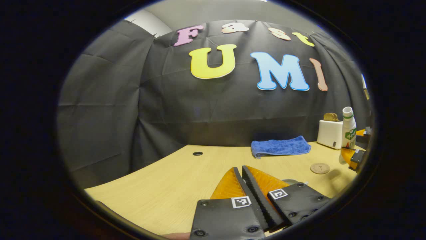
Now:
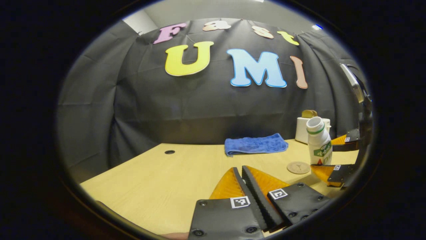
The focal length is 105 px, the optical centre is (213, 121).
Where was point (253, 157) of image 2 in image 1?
[279, 158]
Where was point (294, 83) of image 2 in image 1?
[315, 85]
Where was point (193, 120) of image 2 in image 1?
[222, 122]
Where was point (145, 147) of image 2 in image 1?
[171, 149]
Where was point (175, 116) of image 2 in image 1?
[203, 118]
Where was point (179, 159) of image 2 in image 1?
[207, 161]
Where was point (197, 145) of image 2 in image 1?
[224, 147]
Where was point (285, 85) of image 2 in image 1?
[307, 88]
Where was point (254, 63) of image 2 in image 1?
[277, 66]
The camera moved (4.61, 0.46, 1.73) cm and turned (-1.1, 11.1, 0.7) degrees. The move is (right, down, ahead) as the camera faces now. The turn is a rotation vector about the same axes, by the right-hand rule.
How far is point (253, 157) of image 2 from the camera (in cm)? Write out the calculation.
In image 1: (279, 158)
Lens distortion: too large to triangulate
Estimated depth ≈ 42.1 cm
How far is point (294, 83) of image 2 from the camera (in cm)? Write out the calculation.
In image 1: (315, 85)
Lens distortion: too large to triangulate
Estimated depth ≈ 53.7 cm
